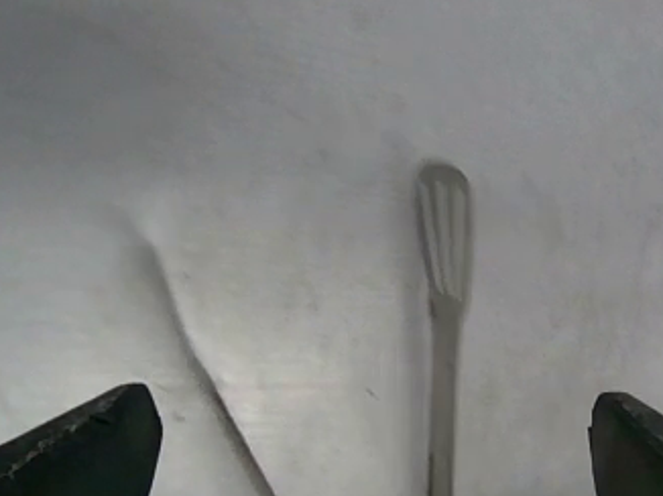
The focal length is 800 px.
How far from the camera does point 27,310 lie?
28.9 centimetres

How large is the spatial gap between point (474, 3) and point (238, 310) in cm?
15.6

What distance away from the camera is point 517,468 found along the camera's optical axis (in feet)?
1.215

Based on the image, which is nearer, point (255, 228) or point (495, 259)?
point (255, 228)

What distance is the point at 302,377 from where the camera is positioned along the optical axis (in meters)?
0.327

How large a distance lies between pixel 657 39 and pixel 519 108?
8.0 centimetres

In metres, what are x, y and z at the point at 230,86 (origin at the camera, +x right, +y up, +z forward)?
(-0.036, 0.058, 0.302)

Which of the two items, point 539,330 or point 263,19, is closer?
point 263,19

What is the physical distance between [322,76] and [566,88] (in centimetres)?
11.2

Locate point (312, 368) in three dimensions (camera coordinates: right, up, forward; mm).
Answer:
(-8, -50, 328)

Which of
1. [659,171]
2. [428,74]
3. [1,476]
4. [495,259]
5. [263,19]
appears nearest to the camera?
[1,476]

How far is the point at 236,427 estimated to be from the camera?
1.052 feet

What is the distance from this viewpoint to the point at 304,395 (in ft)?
1.077

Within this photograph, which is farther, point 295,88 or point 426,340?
point 426,340

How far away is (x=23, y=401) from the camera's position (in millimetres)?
292

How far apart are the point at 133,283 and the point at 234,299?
0.038m

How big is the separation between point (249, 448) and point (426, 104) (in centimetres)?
15.7

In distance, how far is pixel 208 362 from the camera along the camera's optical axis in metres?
0.313

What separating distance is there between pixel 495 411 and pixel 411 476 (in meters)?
0.049

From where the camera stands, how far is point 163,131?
0.296m

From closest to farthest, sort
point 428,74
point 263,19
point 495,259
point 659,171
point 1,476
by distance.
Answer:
point 1,476
point 263,19
point 428,74
point 495,259
point 659,171

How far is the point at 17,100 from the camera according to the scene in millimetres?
279

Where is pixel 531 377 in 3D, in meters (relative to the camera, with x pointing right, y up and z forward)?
(0.094, -0.061, 0.365)
